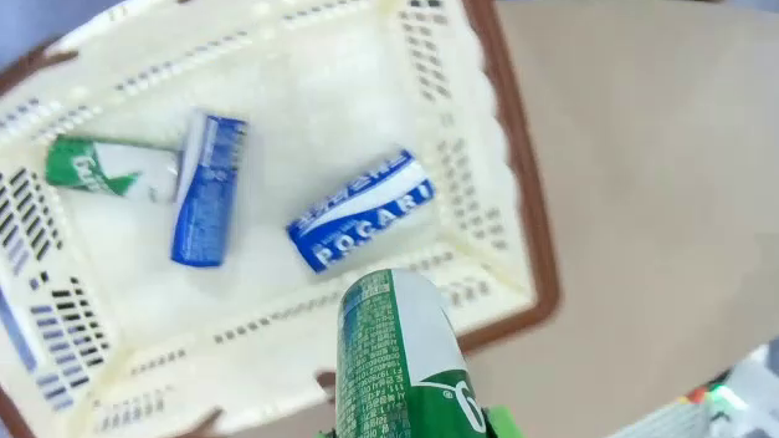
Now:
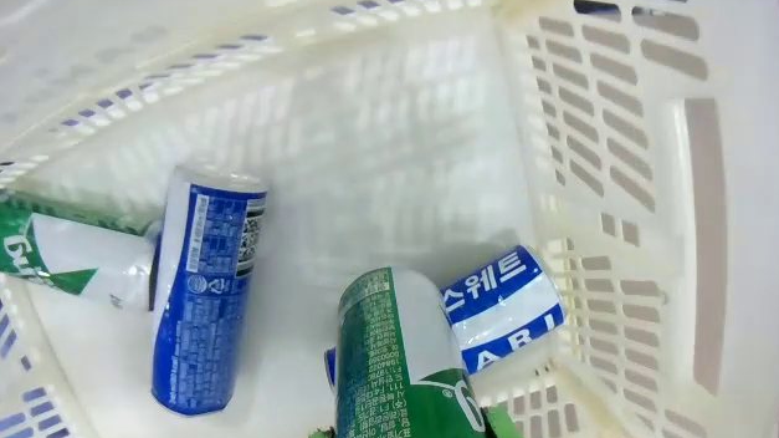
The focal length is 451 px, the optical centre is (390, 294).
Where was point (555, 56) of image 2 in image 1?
[409, 32]
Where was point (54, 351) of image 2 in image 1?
[92, 249]
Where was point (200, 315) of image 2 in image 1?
[209, 194]
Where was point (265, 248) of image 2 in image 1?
[244, 159]
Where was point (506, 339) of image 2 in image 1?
[396, 201]
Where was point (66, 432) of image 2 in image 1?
[91, 316]
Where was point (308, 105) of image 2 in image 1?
[269, 73]
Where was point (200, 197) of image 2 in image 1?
[212, 122]
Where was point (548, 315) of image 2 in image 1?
[422, 186]
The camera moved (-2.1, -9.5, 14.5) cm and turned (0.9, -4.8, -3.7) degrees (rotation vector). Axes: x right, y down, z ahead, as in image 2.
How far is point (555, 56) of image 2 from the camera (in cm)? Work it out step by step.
Match in image 1: (409, 32)
Lens distortion: too large to triangulate
Depth ≈ 17.9 cm
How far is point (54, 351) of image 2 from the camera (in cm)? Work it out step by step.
Match in image 1: (92, 249)
Lens distortion: too large to triangulate
Depth ≈ 25.0 cm
